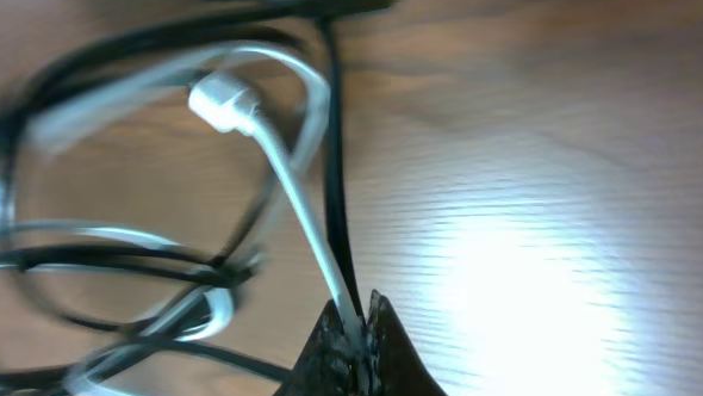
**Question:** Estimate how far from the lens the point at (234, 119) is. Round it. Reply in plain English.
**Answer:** Its depth is about 22 cm.

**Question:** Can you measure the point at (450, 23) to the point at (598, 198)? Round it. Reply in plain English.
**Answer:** It comes to 9 cm.

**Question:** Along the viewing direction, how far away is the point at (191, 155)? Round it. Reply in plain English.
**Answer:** Estimated at 26 cm.

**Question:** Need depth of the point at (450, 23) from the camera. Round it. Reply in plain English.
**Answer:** About 16 cm from the camera.

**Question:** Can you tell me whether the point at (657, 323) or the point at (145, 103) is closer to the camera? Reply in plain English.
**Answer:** That would be the point at (657, 323).

